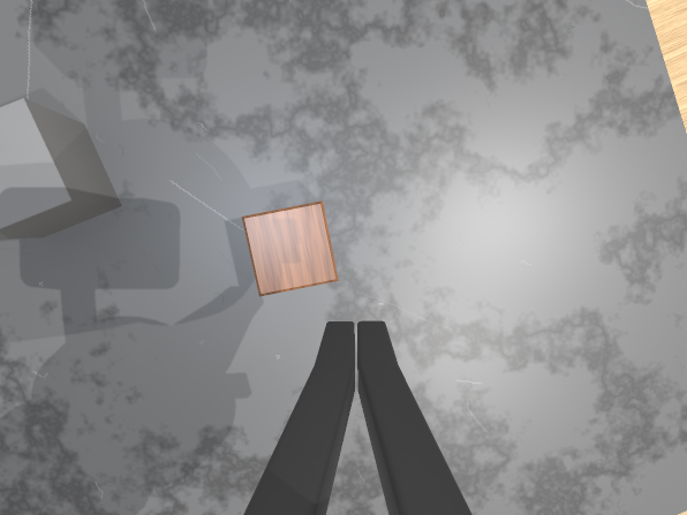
[INFO] the block at (36, 173) horizontal side vs hand: Left
[INFO] gripper lateral delta to the cube at (291, 248): Left by 28mm
[INFO] end effector to the cube at (291, 248) axial: 77mm
[INFO] point (604, 123) relative to gripper: Right by 131mm, up by 29mm, forward by 145mm
[INFO] lateral correction for point (48, 32): Left by 151mm
[INFO] point (598, 449) left-right relation to gripper: Right
[INFO] gripper line to point (48, 32), vertical (wrist cam): Up by 71mm
[INFO] the block at (36, 173) distance along gripper axis: 77mm
